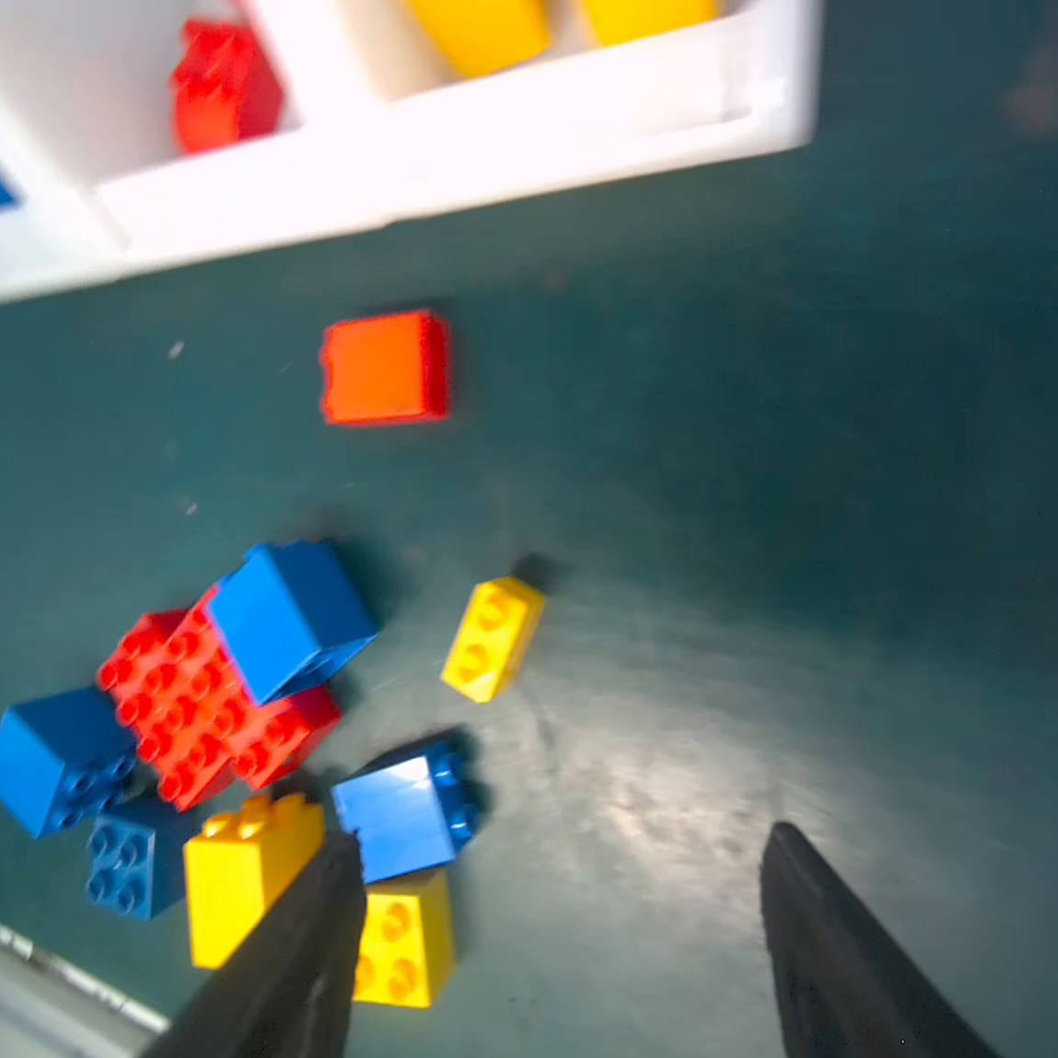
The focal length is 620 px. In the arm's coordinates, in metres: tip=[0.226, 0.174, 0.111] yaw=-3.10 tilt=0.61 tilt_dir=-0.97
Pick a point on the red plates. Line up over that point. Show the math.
Red plates: at (196, 706)
Spot straight below the gripper: (654, 707)
Error right in the image: about -0.163 m
Error up in the image: about -0.007 m
Image right, in the arm's axes = (cos(yaw), sin(yaw)) = (cos(-3.10), sin(-3.10)) = (-0.999, -0.042)
Image up, in the arm's axes = (-sin(yaw), cos(yaw)) = (0.042, -0.999)
Move = error right * image right + error up * image up = -0.163 * (-0.999, -0.042) + (-0.007) * (0.042, -0.999) = (0.163, 0.014) m
New position = tip + move = (0.226, 0.174) + (0.163, 0.014) = (0.389, 0.188) m
Distance to move = sqrt(0.163^2 + 0.014^2) = 0.164 m
Already lined up (within 0.02 m)? 0.164 >= 0.02, so no
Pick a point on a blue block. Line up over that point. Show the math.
Blue block: at (293, 619)
Spot straight below the gripper: (654, 707)
Error right in the image: about -0.108 m
Error up in the image: about 0.026 m
Image right, in the arm's axes = (cos(yaw), sin(yaw)) = (cos(-3.10), sin(-3.10)) = (-0.999, -0.042)
Image up, in the arm's axes = (-sin(yaw), cos(yaw)) = (0.042, -0.999)
Move = error right * image right + error up * image up = -0.108 * (-0.999, -0.042) + 0.026 * (0.042, -0.999) = (0.109, -0.021) m
New position = tip + move = (0.226, 0.174) + (0.109, -0.021) = (0.335, 0.153) m
Distance to move = sqrt(0.109^2 + (-0.021)^2) = 0.111 m
Already lined up (within 0.02 m)? 0.111 >= 0.02, so no
